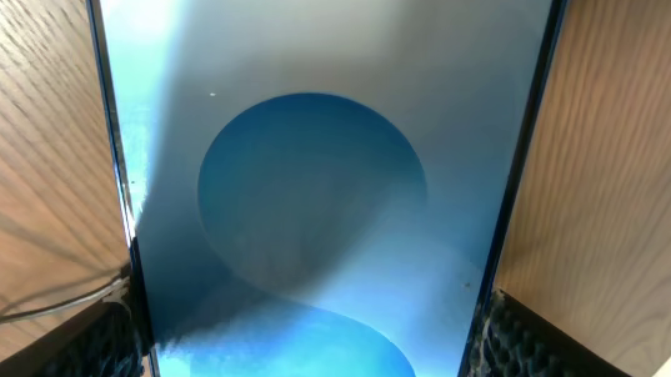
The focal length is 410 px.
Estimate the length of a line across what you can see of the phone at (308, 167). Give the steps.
Actual span ≈ 7.6 cm
Edge pixels: (116, 167), (521, 167)
Apparent span = 521 - 116 = 405 px
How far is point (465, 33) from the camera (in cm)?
6.6
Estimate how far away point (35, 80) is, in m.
0.167
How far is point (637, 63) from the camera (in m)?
0.207
